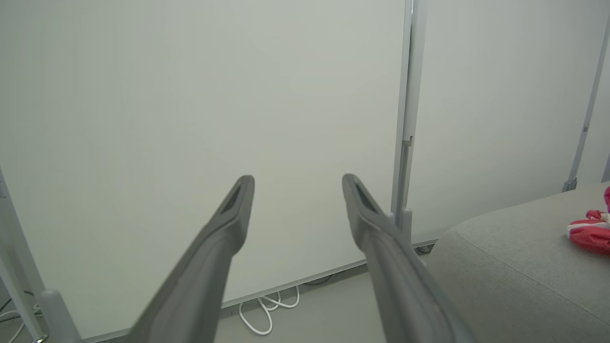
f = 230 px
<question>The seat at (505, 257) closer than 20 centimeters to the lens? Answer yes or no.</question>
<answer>No.</answer>
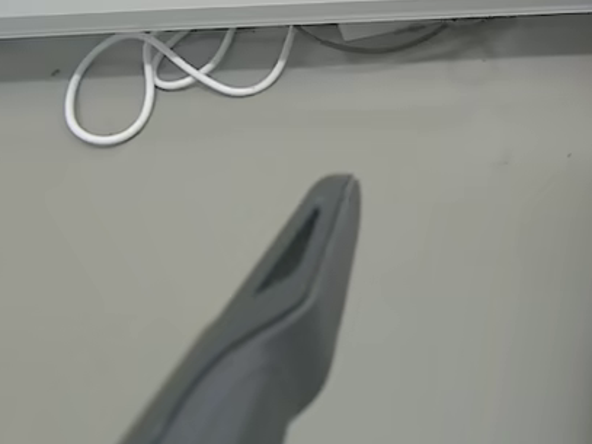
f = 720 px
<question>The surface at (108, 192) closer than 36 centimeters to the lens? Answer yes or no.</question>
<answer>No.</answer>
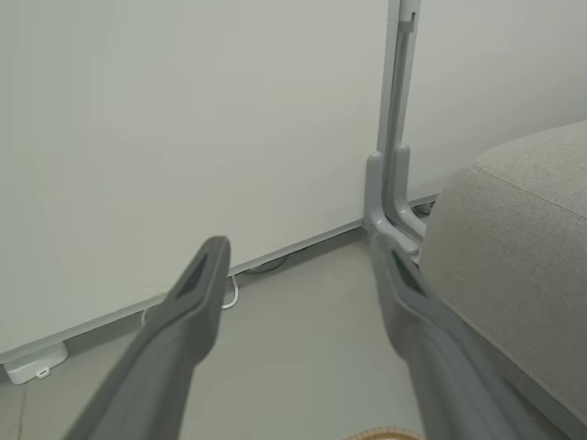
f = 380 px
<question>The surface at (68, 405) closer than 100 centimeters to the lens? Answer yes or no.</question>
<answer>Yes.</answer>
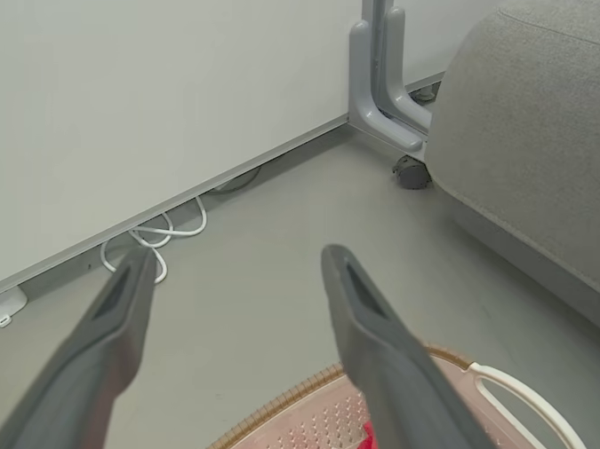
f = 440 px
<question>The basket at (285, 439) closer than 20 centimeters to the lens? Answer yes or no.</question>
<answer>No.</answer>
